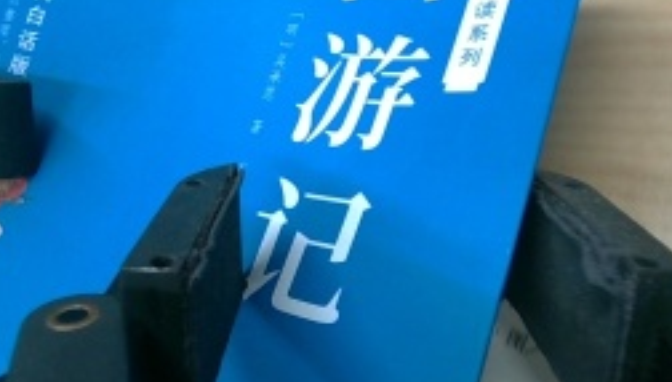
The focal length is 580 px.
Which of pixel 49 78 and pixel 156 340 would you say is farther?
pixel 49 78

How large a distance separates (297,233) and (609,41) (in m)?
0.094

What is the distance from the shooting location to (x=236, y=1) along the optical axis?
127 mm

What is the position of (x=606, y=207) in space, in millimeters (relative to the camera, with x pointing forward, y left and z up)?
(81, -38, -2)

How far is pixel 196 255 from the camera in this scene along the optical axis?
6.9 centimetres

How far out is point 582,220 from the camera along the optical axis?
76 mm

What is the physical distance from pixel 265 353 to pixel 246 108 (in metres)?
0.052

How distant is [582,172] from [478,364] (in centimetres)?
6.8

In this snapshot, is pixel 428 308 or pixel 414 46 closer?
pixel 428 308

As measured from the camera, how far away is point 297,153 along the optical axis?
11.3cm

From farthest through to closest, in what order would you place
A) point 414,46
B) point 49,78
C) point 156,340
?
point 49,78
point 414,46
point 156,340

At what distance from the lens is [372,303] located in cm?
8.7

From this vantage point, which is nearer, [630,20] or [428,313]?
[428,313]

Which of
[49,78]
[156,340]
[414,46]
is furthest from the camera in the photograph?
[49,78]

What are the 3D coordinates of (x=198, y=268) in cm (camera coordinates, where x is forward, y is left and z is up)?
(6.8, 1.6, -0.9)

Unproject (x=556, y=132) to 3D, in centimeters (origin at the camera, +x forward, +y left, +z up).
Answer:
(14.0, -5.3, 1.4)

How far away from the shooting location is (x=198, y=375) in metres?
0.071

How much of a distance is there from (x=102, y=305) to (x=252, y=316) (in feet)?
0.107

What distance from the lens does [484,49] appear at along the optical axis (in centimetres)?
9.7

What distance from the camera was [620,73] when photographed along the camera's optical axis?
13.8 cm

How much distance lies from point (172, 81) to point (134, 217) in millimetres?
31

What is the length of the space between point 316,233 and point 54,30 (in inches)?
3.55

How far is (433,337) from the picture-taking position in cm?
8.4
